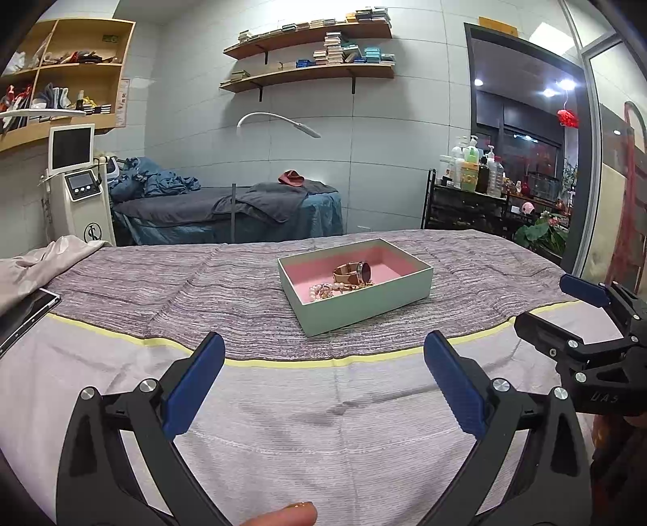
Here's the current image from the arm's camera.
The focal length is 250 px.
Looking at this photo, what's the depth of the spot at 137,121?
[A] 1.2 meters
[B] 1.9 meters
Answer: B
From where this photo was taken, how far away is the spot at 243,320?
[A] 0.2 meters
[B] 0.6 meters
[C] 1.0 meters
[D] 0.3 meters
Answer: D
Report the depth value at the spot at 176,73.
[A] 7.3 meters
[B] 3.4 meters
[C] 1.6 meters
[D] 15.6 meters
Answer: C
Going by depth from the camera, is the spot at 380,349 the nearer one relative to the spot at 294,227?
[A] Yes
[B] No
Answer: A
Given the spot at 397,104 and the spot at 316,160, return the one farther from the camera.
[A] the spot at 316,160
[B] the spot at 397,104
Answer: A
